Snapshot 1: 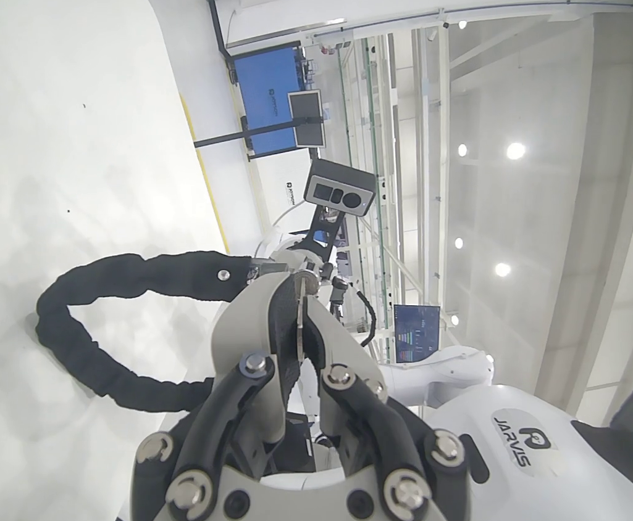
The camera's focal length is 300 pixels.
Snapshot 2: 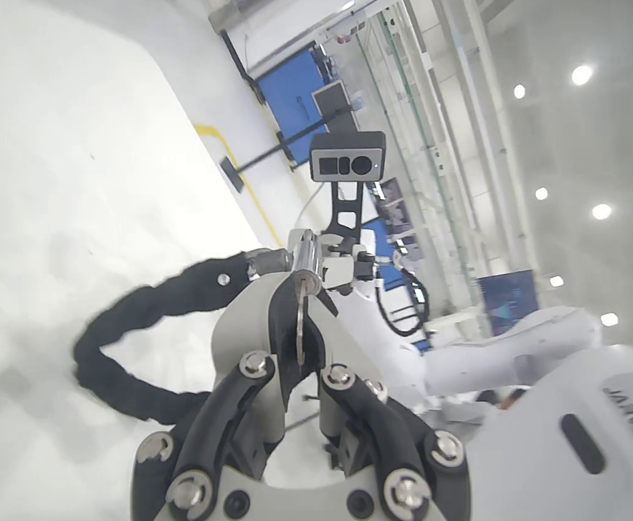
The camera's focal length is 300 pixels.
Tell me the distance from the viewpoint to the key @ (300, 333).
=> 0.12 m, roughly.
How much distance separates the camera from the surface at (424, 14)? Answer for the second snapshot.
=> It's about 4.33 m away.
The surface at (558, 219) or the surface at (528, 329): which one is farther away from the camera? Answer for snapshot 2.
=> The surface at (558, 219) sits farther back.
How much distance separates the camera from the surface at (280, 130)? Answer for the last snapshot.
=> 4.30 m.
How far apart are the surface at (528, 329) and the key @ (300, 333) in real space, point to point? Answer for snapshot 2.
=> Approximately 0.48 m.
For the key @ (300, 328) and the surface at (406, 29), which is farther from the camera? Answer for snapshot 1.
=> That's the surface at (406, 29).
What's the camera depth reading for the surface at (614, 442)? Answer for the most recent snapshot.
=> Roughly 0.25 m from the viewpoint.
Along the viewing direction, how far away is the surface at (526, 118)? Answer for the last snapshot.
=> About 4.25 m from the camera.
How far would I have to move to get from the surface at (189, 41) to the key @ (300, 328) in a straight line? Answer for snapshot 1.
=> The distance is about 3.68 m.
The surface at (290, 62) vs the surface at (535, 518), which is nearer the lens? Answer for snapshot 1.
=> The surface at (535, 518) is in front.
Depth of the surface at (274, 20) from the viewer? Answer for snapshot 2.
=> Looks like 3.73 m.
